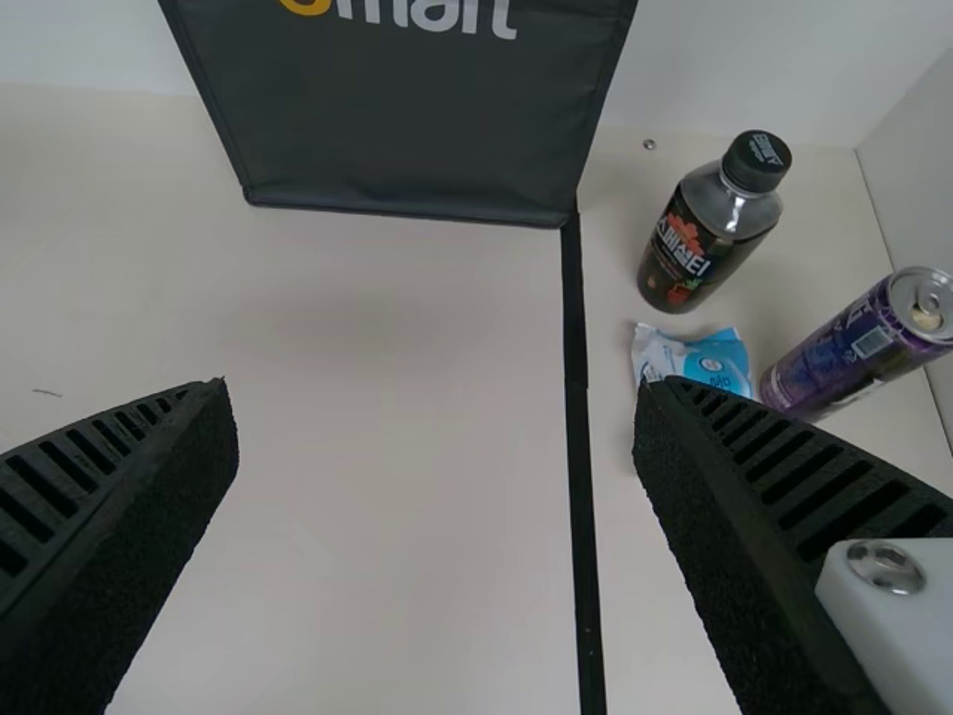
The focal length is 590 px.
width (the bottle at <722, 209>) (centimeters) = 7
